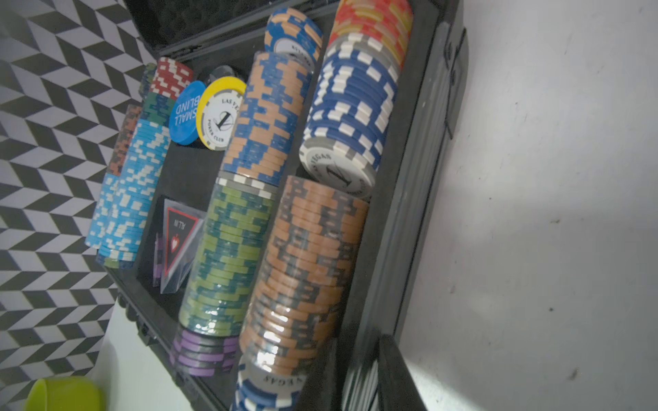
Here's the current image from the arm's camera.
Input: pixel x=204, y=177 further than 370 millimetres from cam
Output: No.
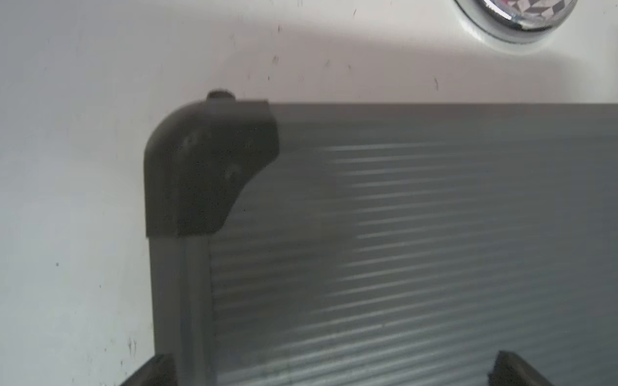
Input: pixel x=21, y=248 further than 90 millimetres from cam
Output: Yes.
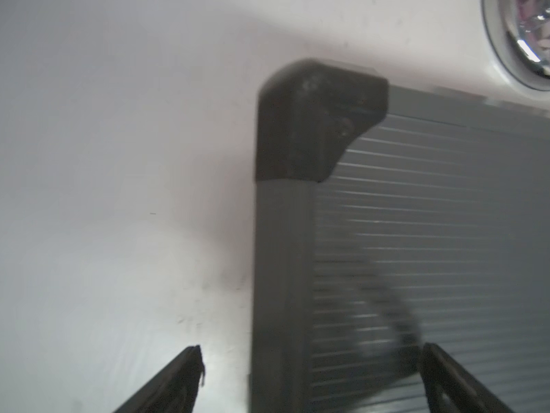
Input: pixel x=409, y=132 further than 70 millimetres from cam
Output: Yes.
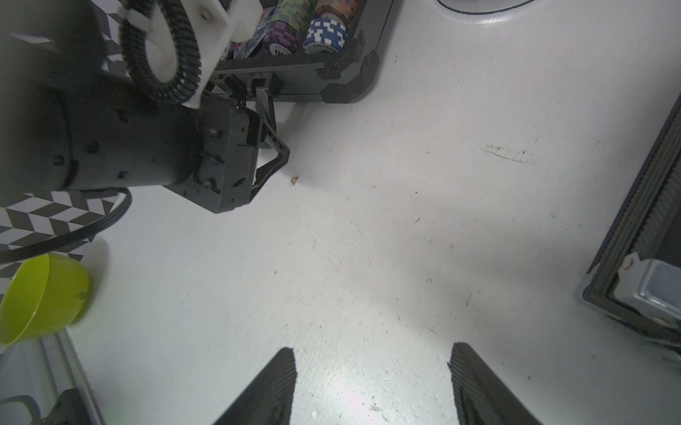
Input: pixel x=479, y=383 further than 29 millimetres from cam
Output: Yes.
